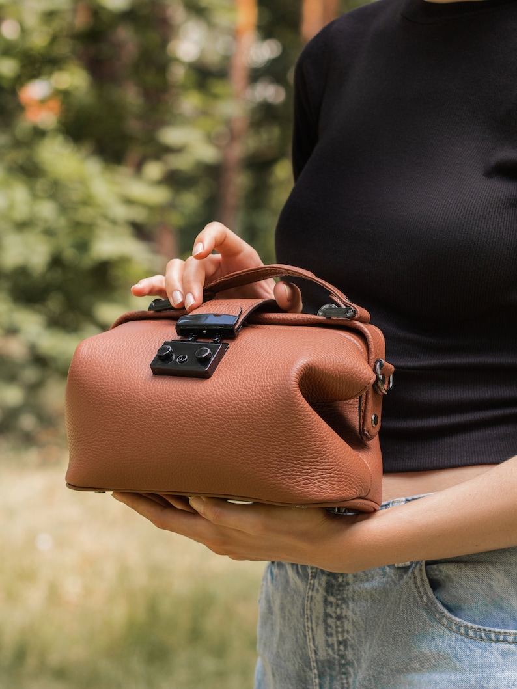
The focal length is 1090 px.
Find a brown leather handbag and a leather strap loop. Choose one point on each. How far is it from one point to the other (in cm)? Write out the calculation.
Brown leather handbag: at (232, 400), depth ~ 72.6 cm
Leather strap loop: at (282, 272), depth ~ 79.9 cm
Offset in the image plane ~ 9.6 cm
Depth offset = 79.9 - 72.6 = 7.3 cm
Total distance = sqrt(offset in the image plane**2 + depth offset**2) = sqrt(9.6**2 + 7.3**2) = 12.1 cm
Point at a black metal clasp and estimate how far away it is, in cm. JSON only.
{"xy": [195, 348], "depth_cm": 75.4}
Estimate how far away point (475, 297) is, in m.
0.802
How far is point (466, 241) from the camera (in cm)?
79.7
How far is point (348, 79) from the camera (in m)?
0.951
